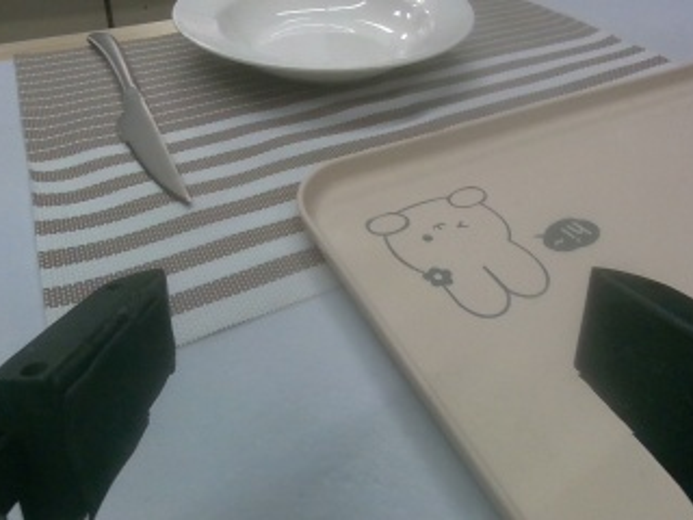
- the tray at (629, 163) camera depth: 269 mm
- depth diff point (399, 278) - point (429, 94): -115 mm
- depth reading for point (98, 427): 66 mm
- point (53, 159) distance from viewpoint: 248 mm
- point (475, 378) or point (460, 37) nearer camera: Point (475, 378)
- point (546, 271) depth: 209 mm
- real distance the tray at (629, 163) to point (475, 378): 177 mm
